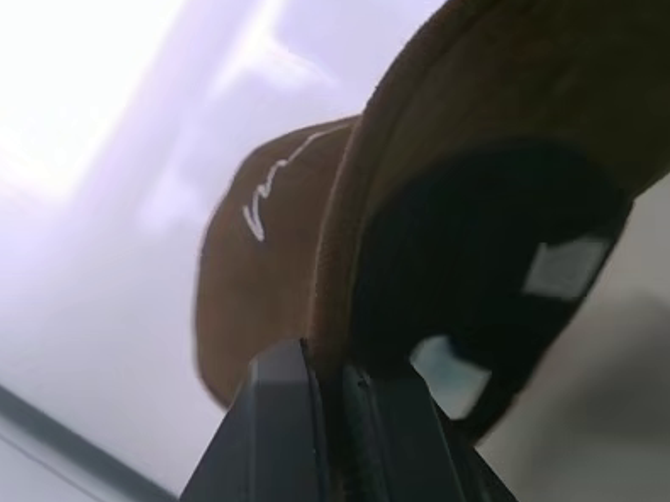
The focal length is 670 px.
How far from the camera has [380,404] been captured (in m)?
0.08

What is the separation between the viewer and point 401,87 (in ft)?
0.27

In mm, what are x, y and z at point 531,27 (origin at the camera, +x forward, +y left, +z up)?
(94, -26, 29)

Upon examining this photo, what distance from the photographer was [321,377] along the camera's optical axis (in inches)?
3.40

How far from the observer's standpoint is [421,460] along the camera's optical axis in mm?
69

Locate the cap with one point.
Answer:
(516,78)

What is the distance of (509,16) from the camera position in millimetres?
90

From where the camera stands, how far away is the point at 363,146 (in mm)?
83

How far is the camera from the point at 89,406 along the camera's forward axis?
2.743 ft

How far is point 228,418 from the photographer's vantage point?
0.07 meters
